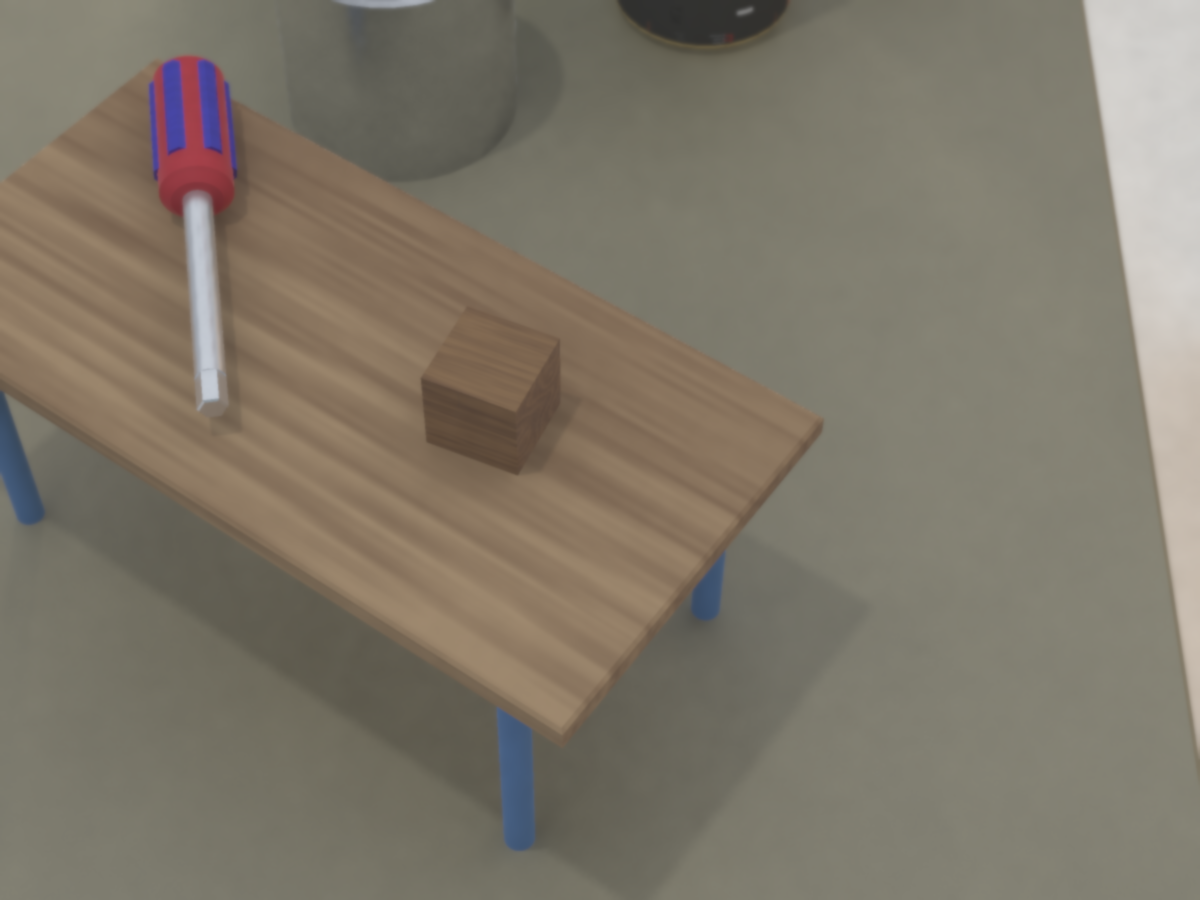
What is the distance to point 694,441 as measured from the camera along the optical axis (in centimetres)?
52.3

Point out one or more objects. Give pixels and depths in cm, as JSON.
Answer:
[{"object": "block", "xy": [491, 390], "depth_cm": 49.9}]

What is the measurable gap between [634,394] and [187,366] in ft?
0.38

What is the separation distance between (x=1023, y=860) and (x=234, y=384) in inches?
9.68

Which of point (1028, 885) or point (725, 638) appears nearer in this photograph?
point (1028, 885)

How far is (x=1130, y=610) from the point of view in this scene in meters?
0.61

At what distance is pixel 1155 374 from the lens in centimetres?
178.3

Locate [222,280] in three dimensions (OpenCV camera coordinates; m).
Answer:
(-0.101, -0.045, 0.554)

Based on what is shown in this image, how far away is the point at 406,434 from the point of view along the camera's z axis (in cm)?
52.3

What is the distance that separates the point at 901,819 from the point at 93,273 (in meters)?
0.26

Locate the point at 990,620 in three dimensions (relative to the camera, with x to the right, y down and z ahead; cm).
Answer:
(11.4, 5.0, 60.6)

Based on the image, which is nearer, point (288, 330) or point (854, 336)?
point (288, 330)

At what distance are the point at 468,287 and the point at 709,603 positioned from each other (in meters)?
0.12

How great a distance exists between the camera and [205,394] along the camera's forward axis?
20.16 inches

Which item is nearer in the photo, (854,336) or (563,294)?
(563,294)

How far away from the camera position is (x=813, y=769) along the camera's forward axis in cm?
57.5

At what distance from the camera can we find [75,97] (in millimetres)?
735

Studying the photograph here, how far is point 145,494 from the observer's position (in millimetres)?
630
